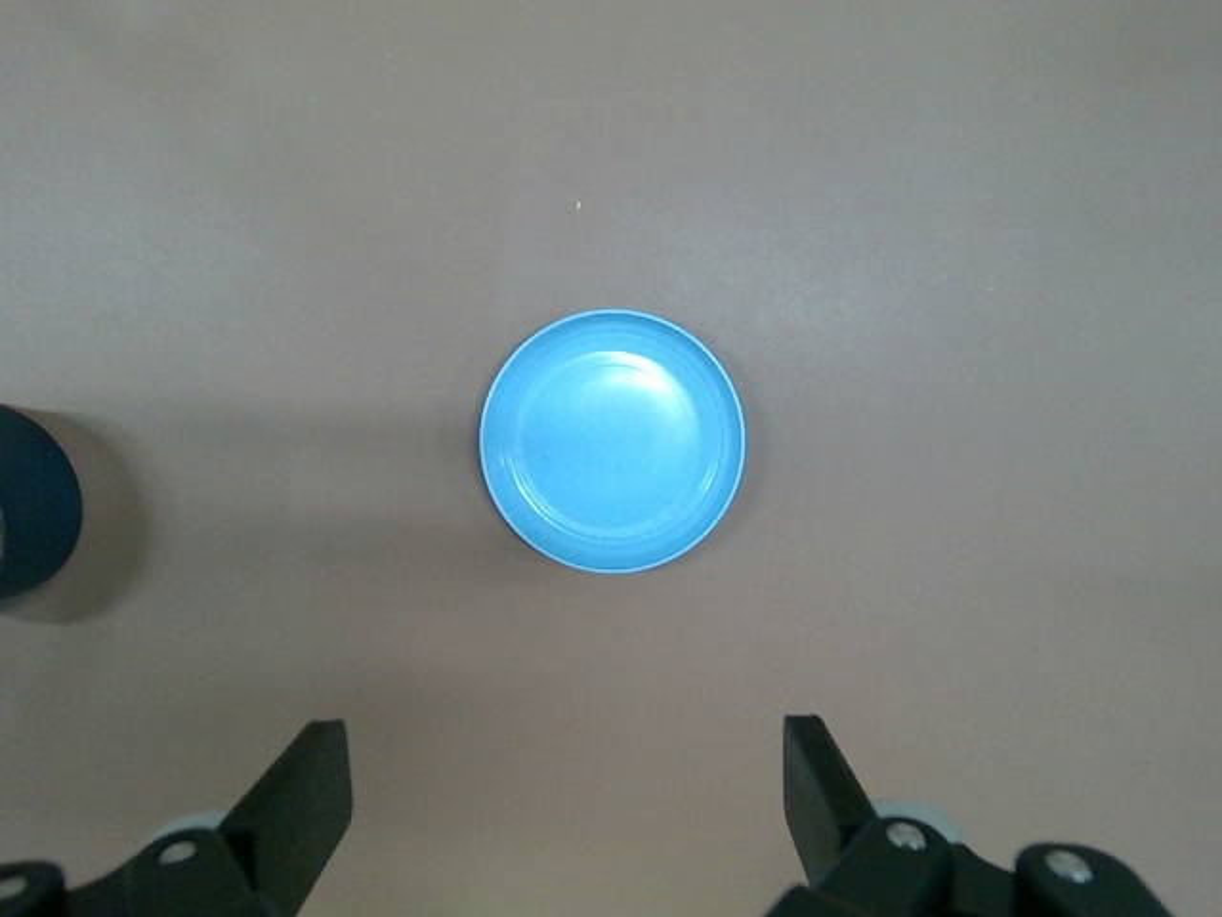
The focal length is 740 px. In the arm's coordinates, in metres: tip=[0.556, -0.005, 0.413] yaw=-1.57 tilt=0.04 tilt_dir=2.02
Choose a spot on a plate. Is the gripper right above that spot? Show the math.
Plate: at (613, 430)
Where the gripper would land: (616, 468)
Error right in the picture ≈ -0.002 m
Error up in the picture ≈ 0.029 m
Picture right, in the arm's axes = (cos(yaw), sin(yaw)) = (cos(-1.57), sin(-1.57)) = (0.001, -1.000)
Picture up, in the arm's axes = (-sin(yaw), cos(yaw)) = (1.000, 0.001)
Move = error right × picture right + error up × picture up = -0.002 × (0.001, -1.000) + 0.029 × (1.000, 0.001) = (0.029, 0.002) m
New position = tip + move = (0.556, -0.005) + (0.029, 0.002) = (0.585, -0.003) m
Length of the move = √(0.029² + 0.002²) = 0.029 m
Lined up (within 0.02 m)? 0.029 ≥ 0.02, so no
